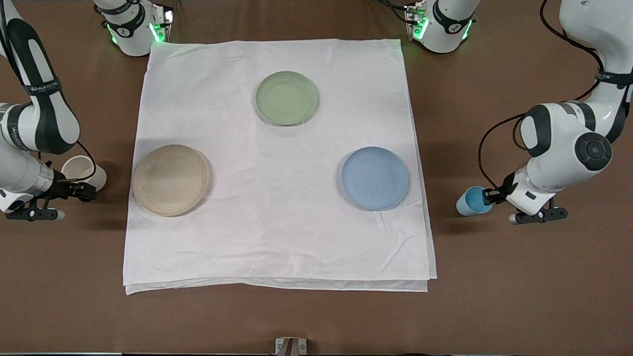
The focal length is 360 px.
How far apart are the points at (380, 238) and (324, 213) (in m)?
0.17
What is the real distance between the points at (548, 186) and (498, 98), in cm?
54.1
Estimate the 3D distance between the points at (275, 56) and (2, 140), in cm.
82.1
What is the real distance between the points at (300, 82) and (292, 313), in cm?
73.1
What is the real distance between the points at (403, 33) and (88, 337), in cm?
138.5
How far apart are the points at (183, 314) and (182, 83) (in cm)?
73.3
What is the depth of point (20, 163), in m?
0.73
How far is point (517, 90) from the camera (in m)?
1.22
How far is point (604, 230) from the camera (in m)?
1.05
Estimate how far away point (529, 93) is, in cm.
121.7
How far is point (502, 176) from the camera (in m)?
1.11
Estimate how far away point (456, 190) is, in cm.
109.9
